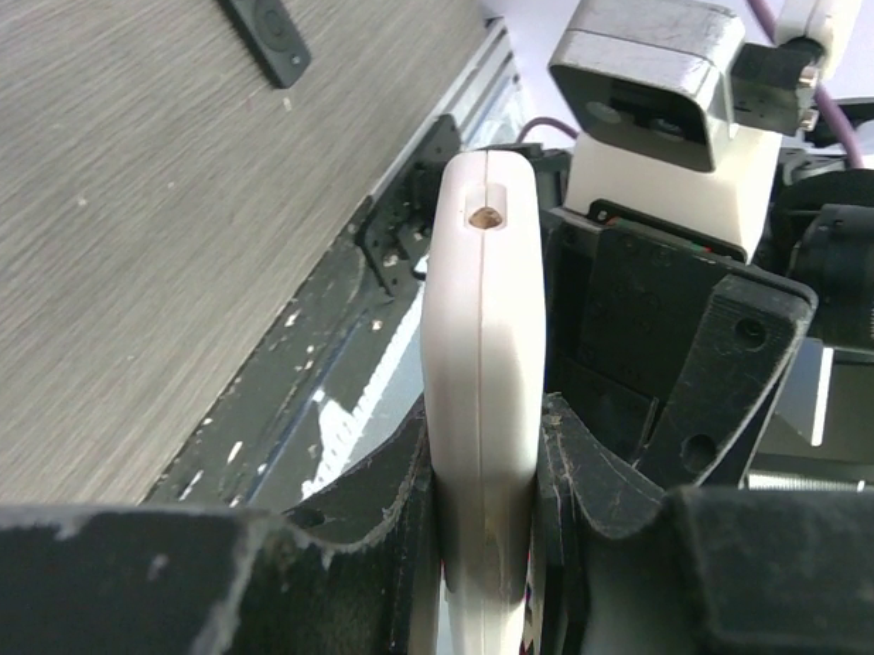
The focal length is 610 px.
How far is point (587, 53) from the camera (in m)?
0.142
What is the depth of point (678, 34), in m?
0.135
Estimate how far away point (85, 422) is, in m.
0.284
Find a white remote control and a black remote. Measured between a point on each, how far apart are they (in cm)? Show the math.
White remote control: at (481, 330), depth ~ 7.7 cm
Black remote: at (260, 27), depth ~ 36.3 cm
Difference across the image ~ 22.7 cm
Depth difference = 36.3 - 7.7 = 28.6 cm
Total distance = sqrt(difference across the image**2 + depth difference**2) = sqrt(22.7**2 + 28.6**2) = 36.5 cm
